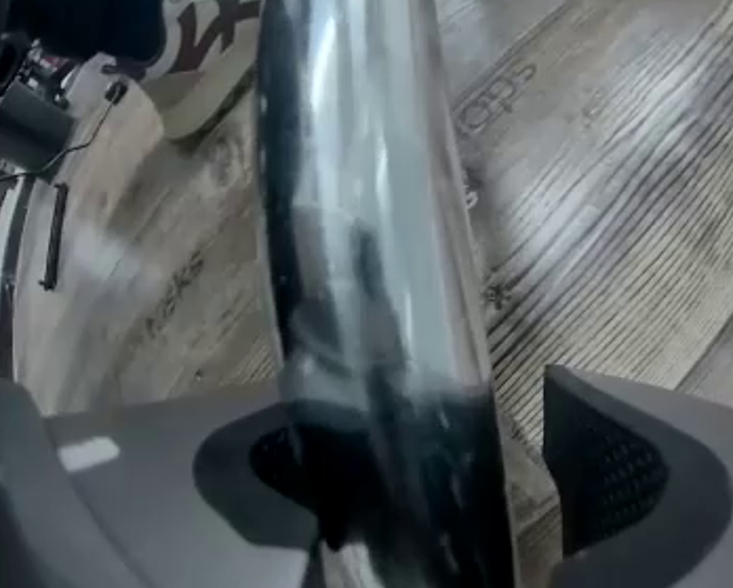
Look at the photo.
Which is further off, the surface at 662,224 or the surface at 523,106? The surface at 523,106.
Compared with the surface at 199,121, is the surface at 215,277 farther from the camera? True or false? False.
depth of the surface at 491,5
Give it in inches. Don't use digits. Six inches.
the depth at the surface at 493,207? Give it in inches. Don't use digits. Six inches.
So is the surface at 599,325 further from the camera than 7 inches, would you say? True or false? False.
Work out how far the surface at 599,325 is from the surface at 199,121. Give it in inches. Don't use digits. Fifteen inches.
